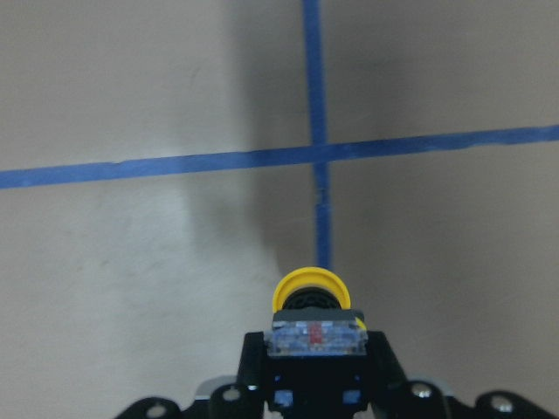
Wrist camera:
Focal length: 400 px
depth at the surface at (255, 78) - 25 centimeters
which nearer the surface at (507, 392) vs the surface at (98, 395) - the surface at (507, 392)
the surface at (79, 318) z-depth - 25 centimeters
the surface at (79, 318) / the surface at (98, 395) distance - 5 centimeters
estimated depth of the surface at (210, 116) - 25 centimeters
